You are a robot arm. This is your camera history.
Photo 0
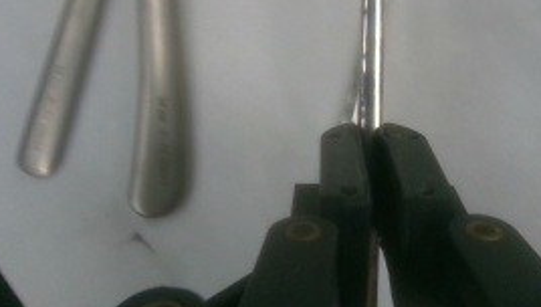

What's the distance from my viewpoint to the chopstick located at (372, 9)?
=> Somewhere near 14.4cm.
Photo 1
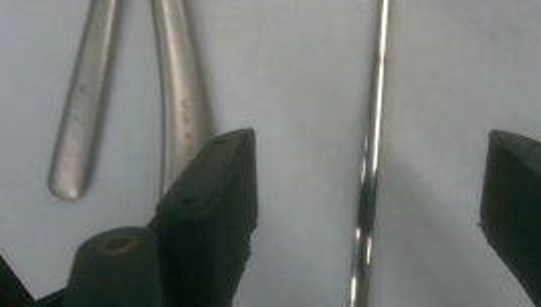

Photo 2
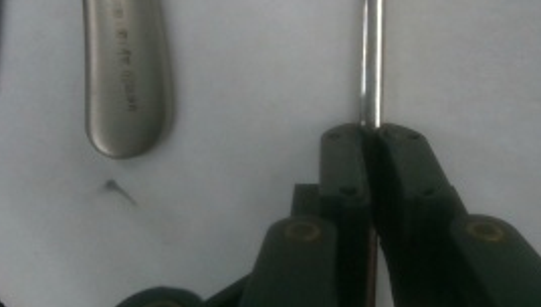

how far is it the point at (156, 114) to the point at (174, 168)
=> Estimated: 1.6cm.
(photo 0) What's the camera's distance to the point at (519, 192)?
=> About 14.6cm from the camera.
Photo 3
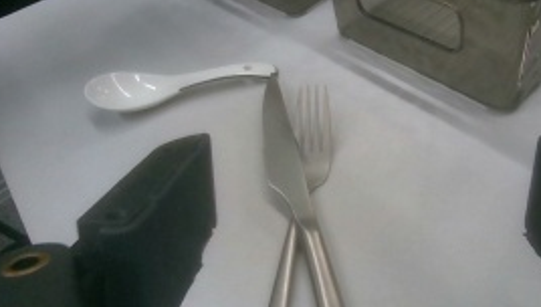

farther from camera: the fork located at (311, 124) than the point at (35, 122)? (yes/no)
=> no
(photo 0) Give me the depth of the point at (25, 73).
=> Around 15.7cm.
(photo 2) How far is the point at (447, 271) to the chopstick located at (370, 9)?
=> Roughly 6.2cm in a straight line.
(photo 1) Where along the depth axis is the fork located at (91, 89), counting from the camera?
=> It's 15.4cm away.
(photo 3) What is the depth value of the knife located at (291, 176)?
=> Approximately 24.3cm.
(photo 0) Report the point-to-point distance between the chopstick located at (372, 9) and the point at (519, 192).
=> approx 8.3cm
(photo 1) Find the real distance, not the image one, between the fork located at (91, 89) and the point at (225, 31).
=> ~4.8cm
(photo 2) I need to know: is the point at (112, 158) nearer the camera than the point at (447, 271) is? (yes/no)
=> no
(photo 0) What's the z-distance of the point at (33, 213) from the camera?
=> Somewhere near 16.2cm.
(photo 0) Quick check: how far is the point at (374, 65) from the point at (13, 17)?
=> Approximately 12.2cm.
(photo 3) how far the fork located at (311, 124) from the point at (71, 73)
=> Around 22.9cm, point to point.
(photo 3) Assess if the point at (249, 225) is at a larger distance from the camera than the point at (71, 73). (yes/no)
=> no
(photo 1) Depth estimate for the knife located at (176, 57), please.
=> About 14.8cm.
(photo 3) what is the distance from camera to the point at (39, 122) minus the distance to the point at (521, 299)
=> That's about 17.8cm.
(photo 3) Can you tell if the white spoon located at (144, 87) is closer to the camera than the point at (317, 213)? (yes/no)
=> no
